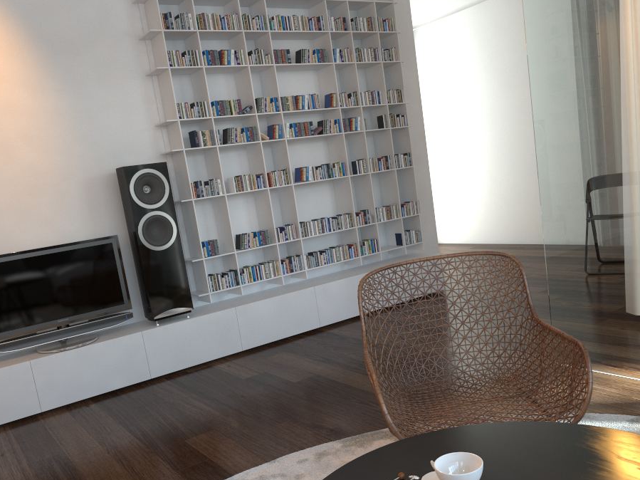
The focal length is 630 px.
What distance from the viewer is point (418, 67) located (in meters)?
8.20

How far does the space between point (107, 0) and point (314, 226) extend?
2.02 meters

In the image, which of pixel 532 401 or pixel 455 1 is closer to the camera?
pixel 532 401

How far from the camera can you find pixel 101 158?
13.4ft

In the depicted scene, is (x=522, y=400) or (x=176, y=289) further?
(x=176, y=289)

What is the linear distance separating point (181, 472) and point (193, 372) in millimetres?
1458

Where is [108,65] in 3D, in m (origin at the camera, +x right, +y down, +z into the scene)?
(-1.35, -1.11, 4.12)

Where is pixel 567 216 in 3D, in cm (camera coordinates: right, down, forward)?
(116, -11, 296)

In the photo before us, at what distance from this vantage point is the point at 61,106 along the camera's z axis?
3.96 metres

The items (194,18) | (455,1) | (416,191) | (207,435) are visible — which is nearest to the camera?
(207,435)

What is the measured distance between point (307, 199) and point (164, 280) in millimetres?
1435

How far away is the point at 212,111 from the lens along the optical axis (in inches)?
169

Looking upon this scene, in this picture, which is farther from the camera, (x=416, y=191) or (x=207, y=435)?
(x=416, y=191)

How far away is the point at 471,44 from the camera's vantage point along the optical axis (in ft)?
24.4

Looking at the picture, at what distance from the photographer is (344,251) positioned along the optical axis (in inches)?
192

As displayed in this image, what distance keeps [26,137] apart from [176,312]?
1379mm

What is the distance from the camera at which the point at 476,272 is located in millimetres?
2537

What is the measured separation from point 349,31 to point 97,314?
2.78 meters

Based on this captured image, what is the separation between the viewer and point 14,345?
363 cm

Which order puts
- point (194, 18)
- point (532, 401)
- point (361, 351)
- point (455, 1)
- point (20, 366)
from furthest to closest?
point (455, 1)
point (194, 18)
point (361, 351)
point (20, 366)
point (532, 401)

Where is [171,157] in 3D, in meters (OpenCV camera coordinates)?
(-1.00, -0.55, 4.34)

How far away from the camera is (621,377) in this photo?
2832 mm

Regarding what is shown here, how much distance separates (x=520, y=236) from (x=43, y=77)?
5316 millimetres
